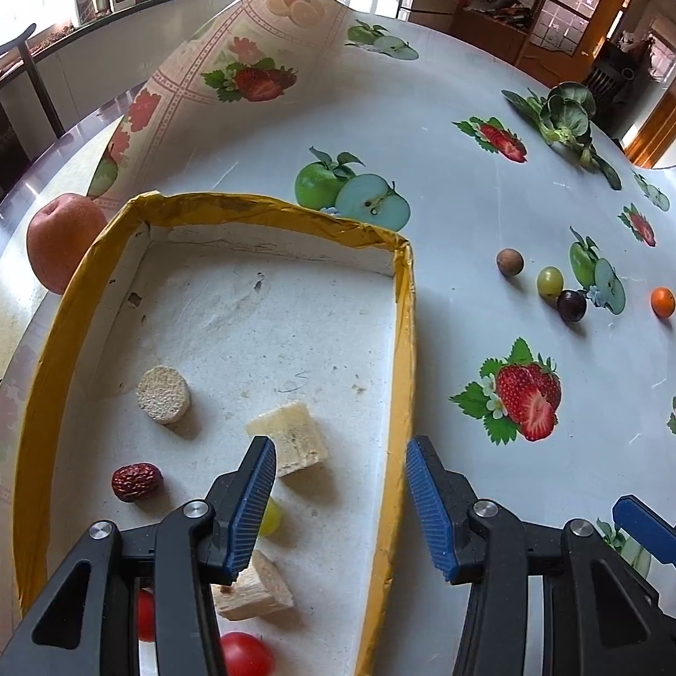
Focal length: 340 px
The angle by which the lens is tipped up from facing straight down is 25°.
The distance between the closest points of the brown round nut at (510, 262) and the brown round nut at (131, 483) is 10.3 inches.
